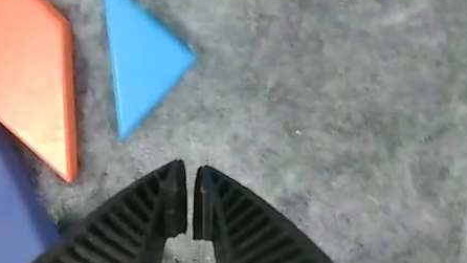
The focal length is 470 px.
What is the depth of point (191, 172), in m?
0.151
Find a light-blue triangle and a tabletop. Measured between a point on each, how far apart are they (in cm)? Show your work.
Light-blue triangle: pixel (141, 56), depth ≈ 13.4 cm
Tabletop: pixel (381, 8), depth ≈ 13.9 cm
Offset across the image ≈ 7.1 cm
Depth offset = 13.9 - 13.4 = 0.5 cm
Straight-line distance = √(offset across the image² + depth offset²) = √(7.1² + 0.5²) = 7.1 cm
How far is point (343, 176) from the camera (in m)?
0.149
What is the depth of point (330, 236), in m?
0.152
